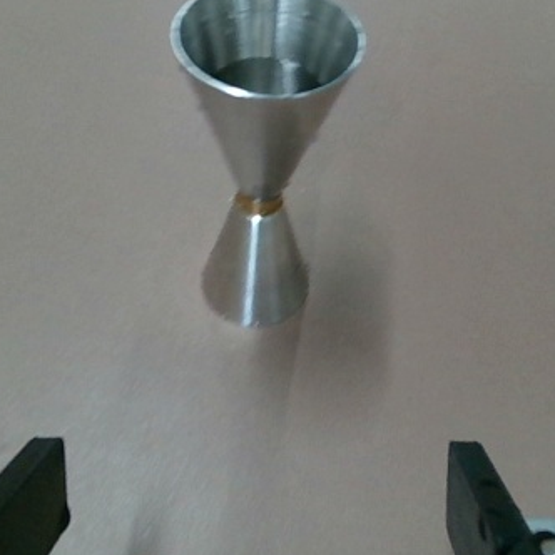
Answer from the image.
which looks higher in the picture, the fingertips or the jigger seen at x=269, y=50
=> In the picture, the jigger seen at x=269, y=50 appears higher than the fingertips.
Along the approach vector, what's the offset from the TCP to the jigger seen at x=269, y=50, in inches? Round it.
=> Around 1 inch to go.
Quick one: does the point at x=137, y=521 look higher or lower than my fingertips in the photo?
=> The point at x=137, y=521 is lower in the photo.
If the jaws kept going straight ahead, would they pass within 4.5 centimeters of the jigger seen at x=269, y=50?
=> No.
